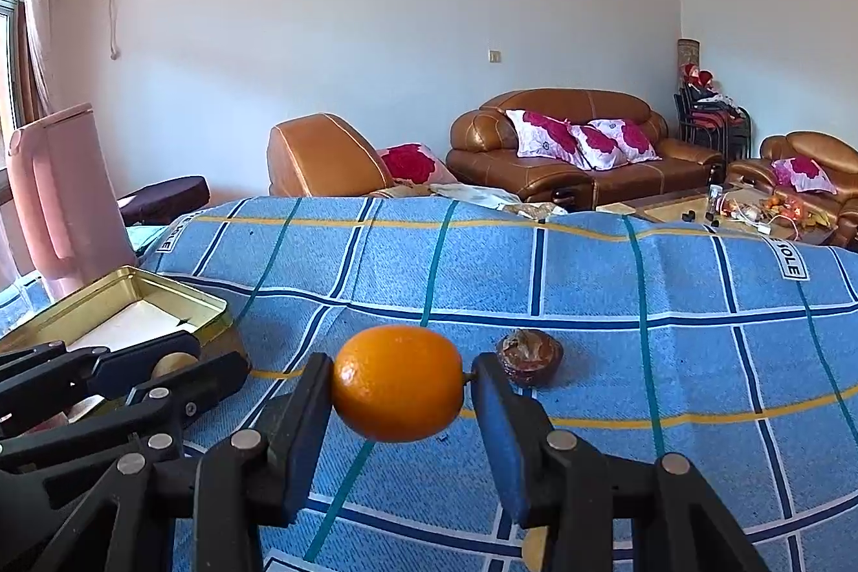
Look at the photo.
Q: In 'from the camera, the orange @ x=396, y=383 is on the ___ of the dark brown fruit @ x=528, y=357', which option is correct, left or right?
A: Left
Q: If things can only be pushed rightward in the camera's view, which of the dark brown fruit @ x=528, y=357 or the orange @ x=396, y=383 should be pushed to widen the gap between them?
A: The dark brown fruit
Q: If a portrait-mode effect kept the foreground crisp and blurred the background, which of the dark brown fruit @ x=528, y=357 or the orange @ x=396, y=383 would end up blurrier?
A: The dark brown fruit
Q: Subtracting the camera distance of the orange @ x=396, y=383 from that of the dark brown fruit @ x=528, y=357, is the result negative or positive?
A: Positive
